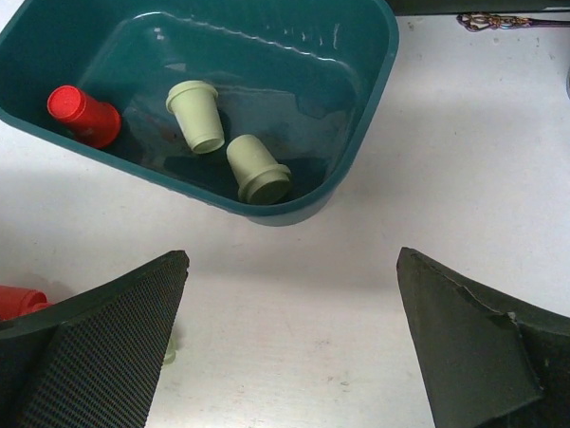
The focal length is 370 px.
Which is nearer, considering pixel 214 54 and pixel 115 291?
pixel 115 291

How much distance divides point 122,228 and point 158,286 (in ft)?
0.521

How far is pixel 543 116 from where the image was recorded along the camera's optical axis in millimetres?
256

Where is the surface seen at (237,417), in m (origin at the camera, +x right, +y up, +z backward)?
(-0.028, -0.120, -0.219)

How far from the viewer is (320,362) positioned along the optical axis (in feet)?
0.730

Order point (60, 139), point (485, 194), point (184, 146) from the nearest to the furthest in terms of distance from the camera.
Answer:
point (60, 139)
point (485, 194)
point (184, 146)

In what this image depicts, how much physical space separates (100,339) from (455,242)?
213mm

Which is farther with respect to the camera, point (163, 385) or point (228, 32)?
point (228, 32)

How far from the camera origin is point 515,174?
24.5 centimetres

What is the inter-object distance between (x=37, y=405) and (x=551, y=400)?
3.52 inches

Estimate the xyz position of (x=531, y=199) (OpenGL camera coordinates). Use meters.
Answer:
(0.162, 0.009, -0.239)

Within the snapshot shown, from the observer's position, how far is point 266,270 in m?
0.243

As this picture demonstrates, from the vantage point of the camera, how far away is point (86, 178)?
280 millimetres

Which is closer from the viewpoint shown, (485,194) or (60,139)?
(60,139)

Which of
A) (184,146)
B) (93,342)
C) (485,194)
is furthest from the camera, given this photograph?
(184,146)

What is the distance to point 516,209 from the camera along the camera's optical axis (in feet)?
0.782

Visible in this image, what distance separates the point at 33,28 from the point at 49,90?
0.134 feet

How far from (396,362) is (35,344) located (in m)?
0.198

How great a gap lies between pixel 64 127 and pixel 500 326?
293 mm

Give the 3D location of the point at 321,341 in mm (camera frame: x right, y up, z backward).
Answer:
(22, -78, -226)

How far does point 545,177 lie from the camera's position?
24.2 cm

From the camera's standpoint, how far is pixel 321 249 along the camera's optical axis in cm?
24.4

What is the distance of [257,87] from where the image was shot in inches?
11.14
